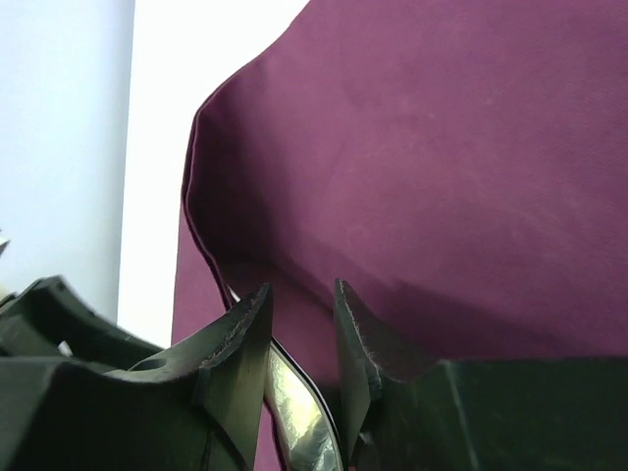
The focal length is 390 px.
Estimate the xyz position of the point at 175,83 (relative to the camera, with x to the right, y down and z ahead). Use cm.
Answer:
(-14.1, -15.5, 38.7)

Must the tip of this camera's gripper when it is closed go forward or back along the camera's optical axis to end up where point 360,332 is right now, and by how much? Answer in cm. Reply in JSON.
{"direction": "back", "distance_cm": 5.7}

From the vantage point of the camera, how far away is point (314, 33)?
0.180 meters

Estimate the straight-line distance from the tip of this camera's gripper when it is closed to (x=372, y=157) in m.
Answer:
0.059

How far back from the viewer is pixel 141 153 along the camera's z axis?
20.09 inches

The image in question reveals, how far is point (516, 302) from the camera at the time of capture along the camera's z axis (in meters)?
0.114

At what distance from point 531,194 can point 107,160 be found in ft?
1.949

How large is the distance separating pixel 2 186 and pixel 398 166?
1.913 ft

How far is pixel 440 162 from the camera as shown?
0.437 feet

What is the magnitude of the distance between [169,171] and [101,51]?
22.6 centimetres

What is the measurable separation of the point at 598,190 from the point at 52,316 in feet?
1.065

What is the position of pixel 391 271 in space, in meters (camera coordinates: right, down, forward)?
(0.029, 0.013, 0.149)

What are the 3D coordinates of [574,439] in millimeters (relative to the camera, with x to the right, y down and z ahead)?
(20, 15, 29)

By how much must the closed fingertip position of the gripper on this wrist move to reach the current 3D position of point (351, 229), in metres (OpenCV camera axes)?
(0.020, -0.023, 0.015)

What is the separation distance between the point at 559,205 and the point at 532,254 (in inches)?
0.61

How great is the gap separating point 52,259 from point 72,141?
0.188 metres

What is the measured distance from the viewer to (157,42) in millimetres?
435

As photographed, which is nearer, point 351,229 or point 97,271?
point 351,229

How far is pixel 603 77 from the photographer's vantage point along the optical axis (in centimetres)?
9.7

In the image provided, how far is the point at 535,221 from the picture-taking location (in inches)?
4.33

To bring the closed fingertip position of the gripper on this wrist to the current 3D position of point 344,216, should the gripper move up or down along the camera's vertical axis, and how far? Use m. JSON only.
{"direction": "up", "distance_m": 0.029}

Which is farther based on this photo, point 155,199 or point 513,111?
point 155,199

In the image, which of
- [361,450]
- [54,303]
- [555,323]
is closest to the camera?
[361,450]

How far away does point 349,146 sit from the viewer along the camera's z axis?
0.541 ft

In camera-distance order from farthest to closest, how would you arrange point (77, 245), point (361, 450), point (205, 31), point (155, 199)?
point (77, 245)
point (155, 199)
point (205, 31)
point (361, 450)

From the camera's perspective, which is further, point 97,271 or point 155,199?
point 97,271

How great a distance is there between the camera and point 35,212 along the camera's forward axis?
54.8 cm
